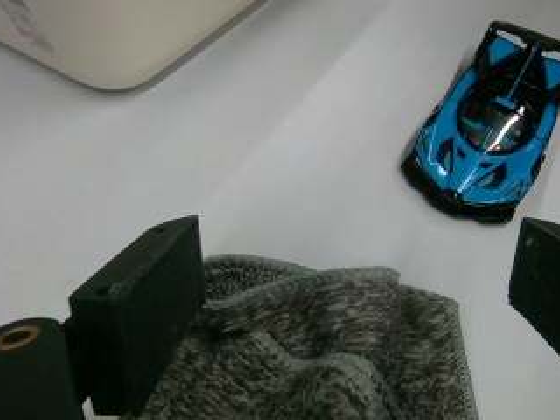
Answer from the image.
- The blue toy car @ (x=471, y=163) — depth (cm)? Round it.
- Approximately 21 centimetres.
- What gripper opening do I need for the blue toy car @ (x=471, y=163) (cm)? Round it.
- That'd be about 6 centimetres.
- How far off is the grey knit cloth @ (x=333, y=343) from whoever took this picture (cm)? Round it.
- Approximately 14 centimetres.
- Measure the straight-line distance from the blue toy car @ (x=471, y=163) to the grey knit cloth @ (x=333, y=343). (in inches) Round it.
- About 5 inches.
